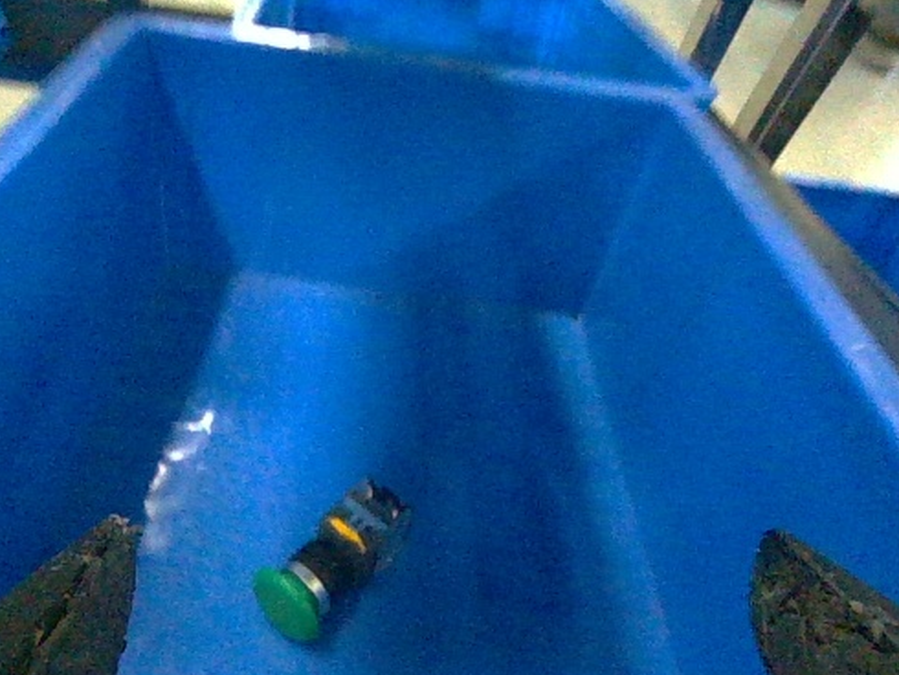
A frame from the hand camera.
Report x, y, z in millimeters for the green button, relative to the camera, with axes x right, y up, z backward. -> -38, -96, -316
